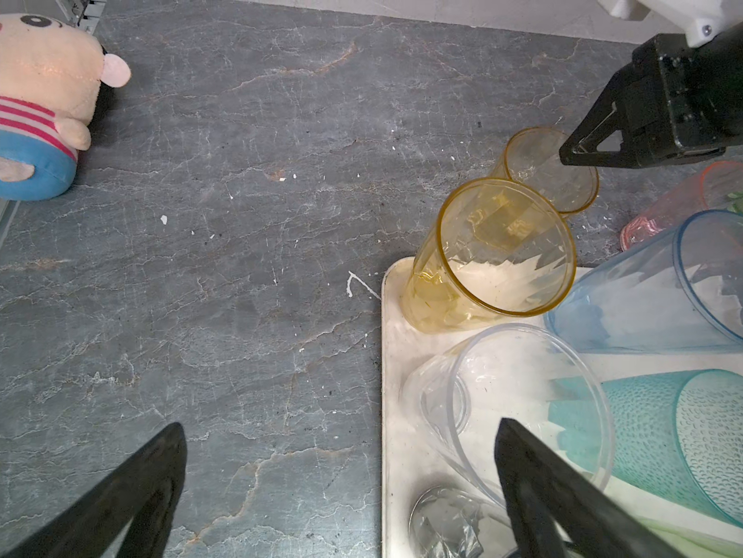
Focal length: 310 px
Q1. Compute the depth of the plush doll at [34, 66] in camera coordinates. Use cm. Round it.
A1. ~28 centimetres

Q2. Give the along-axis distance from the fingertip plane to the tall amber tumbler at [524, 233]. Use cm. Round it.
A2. ~13 centimetres

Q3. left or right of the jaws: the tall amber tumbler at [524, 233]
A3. right

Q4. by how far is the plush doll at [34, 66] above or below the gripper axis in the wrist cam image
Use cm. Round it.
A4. 11 centimetres up

